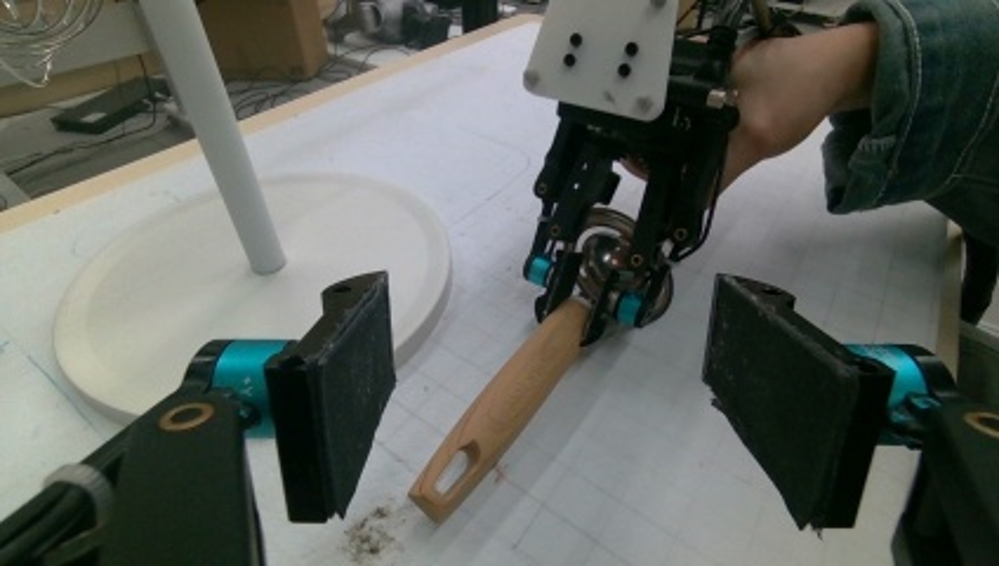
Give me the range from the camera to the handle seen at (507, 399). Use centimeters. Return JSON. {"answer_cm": 20.8}
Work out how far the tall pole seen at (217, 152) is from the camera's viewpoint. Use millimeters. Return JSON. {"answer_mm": 237}
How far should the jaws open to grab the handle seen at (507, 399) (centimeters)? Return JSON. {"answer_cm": 2.2}
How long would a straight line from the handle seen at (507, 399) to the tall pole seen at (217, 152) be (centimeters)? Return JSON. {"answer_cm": 17.5}
